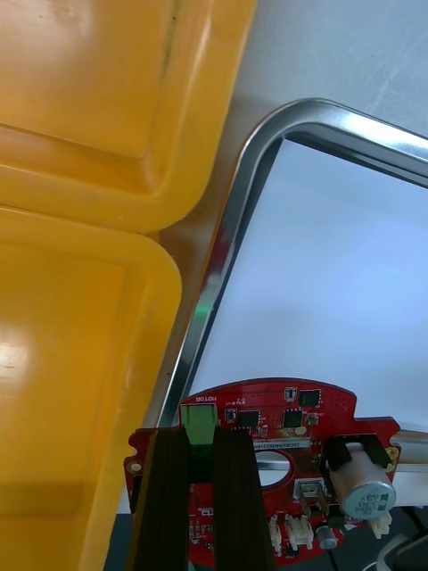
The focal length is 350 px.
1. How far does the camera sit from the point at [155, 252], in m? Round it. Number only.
0.14
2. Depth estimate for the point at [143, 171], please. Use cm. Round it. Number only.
17
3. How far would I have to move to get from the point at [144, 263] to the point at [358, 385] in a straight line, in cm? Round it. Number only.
24
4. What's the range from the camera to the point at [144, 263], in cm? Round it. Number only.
15
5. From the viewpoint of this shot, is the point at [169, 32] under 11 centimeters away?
no
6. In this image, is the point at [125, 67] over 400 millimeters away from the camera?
no
